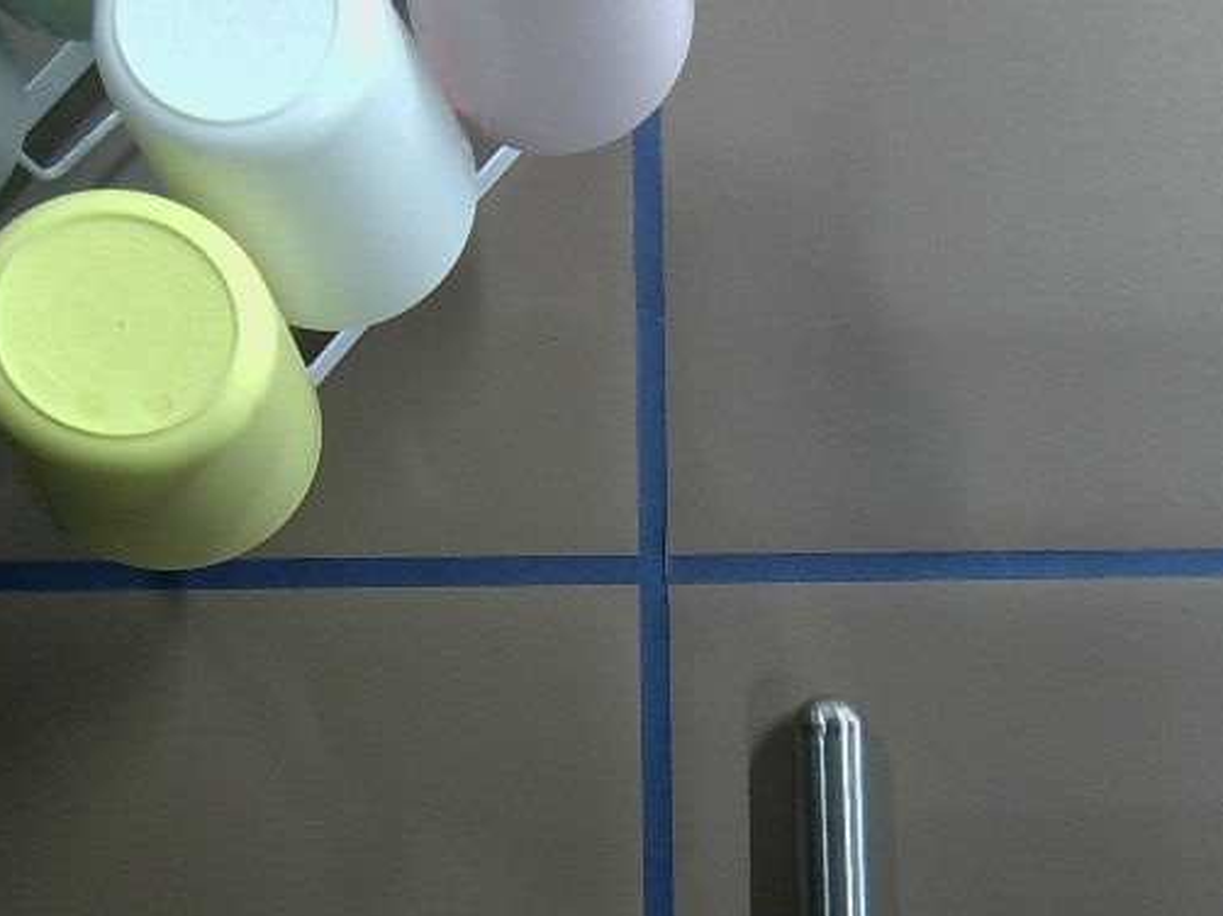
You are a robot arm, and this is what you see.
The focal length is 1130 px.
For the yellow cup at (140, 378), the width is six centimetres.
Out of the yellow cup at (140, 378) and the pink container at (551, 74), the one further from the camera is the pink container.
